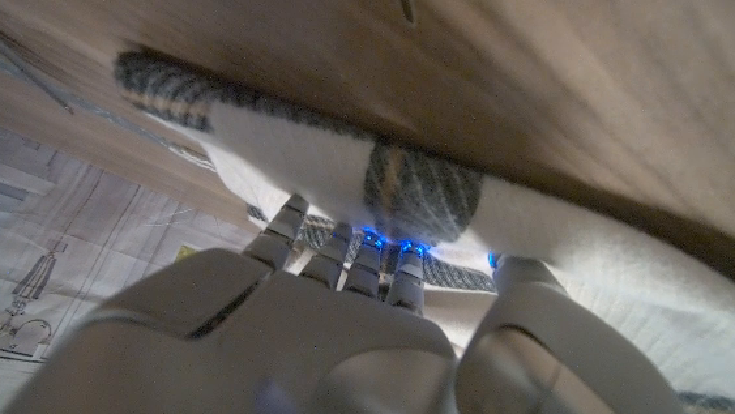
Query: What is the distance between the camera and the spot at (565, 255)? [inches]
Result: 3.2
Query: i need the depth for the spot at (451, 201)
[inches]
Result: 3.4
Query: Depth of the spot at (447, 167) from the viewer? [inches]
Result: 3.4
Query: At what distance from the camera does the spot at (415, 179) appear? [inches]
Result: 3.5
